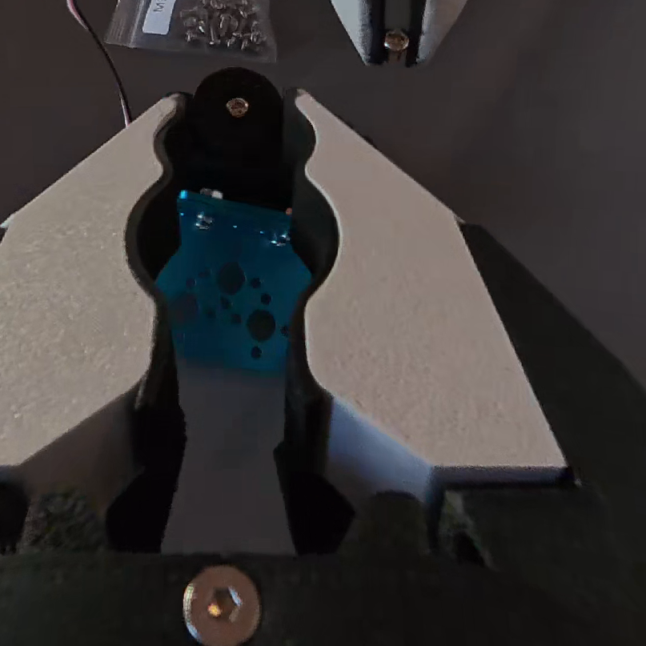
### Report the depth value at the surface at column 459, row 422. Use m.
0.07 metres

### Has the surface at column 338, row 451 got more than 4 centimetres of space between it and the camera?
yes

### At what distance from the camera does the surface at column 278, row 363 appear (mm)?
172 millimetres

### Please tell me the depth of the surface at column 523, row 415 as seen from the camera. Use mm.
76 millimetres

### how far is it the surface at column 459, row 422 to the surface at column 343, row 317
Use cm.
2 centimetres

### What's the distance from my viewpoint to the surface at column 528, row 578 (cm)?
7 centimetres

